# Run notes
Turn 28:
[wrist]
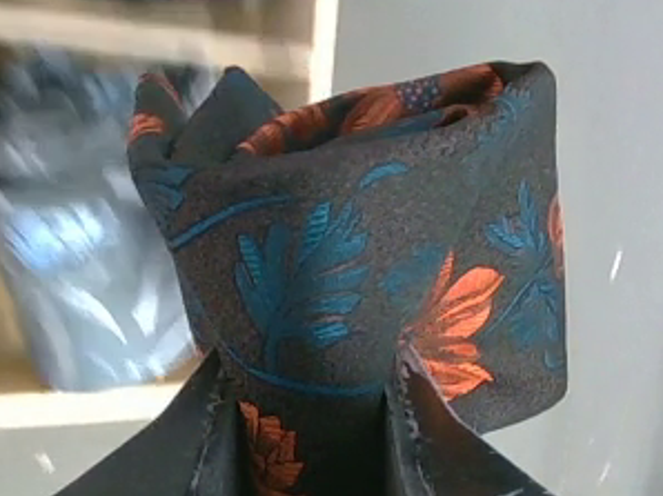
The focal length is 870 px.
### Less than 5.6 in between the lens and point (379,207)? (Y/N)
Y

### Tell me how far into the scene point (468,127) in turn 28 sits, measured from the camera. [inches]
4.8

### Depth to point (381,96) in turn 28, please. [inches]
5.6

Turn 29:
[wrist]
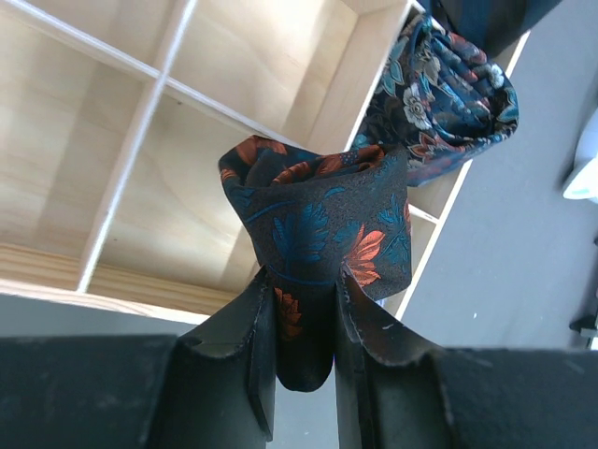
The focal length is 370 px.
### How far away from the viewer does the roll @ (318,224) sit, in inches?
4.3

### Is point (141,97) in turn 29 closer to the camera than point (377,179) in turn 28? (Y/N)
N

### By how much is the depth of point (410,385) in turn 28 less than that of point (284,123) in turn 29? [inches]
5.0

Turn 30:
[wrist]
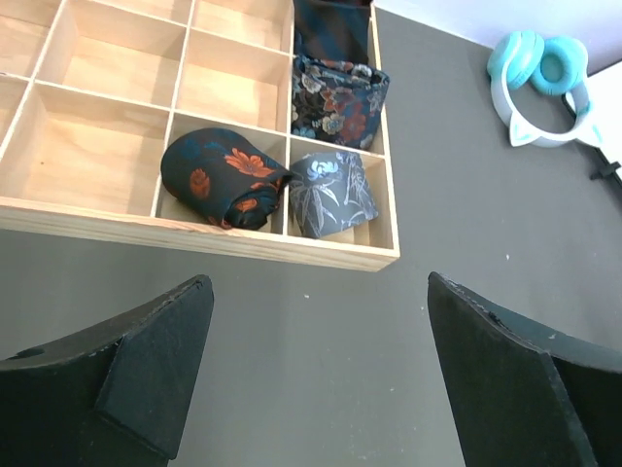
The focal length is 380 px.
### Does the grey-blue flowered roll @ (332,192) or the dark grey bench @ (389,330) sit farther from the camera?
dark grey bench

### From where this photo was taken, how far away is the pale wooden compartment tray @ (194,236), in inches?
12.4

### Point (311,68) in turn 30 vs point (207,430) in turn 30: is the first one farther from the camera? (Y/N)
Y

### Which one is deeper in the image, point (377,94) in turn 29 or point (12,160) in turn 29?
point (377,94) in turn 29

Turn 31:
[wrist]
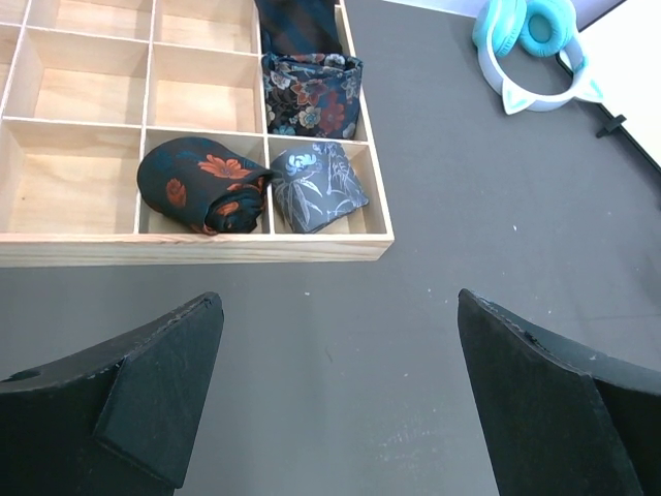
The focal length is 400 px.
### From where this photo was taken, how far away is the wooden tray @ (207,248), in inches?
13.4

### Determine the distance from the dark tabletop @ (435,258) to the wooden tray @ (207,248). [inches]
9.4

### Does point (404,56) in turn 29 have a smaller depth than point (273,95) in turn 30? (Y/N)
Y

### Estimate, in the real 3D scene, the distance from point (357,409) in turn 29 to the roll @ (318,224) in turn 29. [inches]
2.1

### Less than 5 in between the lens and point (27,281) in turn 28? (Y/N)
N

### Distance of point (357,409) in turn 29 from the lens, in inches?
2.7

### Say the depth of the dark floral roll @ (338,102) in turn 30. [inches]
14.7

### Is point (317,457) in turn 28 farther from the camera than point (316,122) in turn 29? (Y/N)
N

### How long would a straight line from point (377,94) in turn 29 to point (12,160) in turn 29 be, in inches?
8.0

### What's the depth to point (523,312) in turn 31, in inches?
17.4

